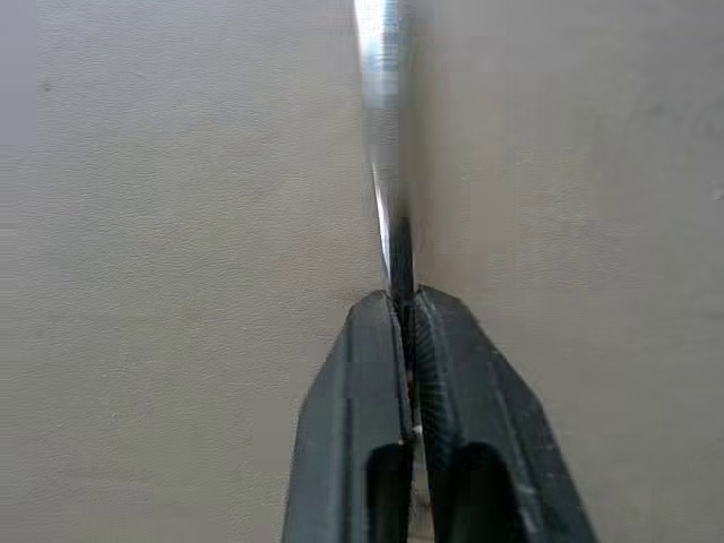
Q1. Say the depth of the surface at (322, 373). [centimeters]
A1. 7.3 centimeters or so.

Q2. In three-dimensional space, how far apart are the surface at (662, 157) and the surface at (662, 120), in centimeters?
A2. Close to 1.0 centimeters.

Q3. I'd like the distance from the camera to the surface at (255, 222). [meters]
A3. It's roughly 0.108 meters from the lens.

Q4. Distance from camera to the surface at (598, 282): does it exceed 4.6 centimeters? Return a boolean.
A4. True

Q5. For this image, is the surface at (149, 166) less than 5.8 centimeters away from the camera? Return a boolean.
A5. False

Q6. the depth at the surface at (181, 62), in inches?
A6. It's about 4.5 inches away.

